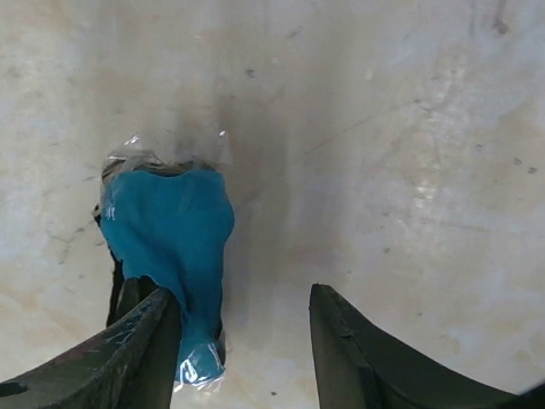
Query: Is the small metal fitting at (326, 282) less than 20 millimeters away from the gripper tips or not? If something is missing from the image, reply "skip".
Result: skip
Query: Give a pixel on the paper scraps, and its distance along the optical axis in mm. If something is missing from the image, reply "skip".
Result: skip
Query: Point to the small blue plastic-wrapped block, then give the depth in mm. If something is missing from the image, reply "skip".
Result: (164, 232), 141 millimeters
